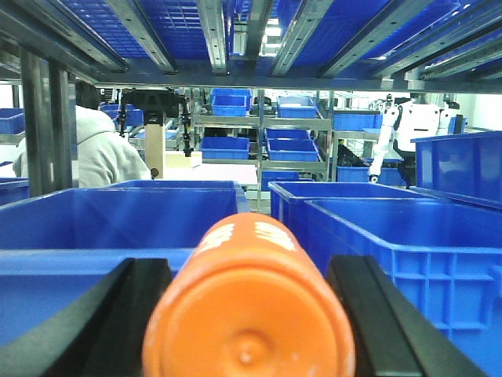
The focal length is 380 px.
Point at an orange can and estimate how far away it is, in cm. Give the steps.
Location: (249, 309)
Endpoints: (163, 294), (333, 294)
Span in the image = 333 − 163 = 170 px
Actual span ≈ 3.8 cm
Distance = focal length × actual span ÷ span in the image = 380 × 3.8 ÷ 170 = 8.5 cm
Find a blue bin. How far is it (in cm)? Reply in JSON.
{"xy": [434, 253], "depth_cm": 37.4}
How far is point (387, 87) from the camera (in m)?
1.118
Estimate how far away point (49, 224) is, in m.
0.653
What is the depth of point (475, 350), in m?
0.399
